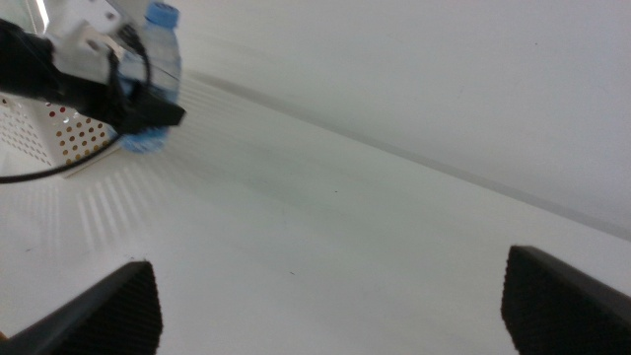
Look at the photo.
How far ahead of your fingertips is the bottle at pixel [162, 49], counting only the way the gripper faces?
Approx. 36 centimeters
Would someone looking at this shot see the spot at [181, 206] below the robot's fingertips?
No
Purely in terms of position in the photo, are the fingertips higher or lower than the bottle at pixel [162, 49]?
Lower
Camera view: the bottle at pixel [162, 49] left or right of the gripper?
Left
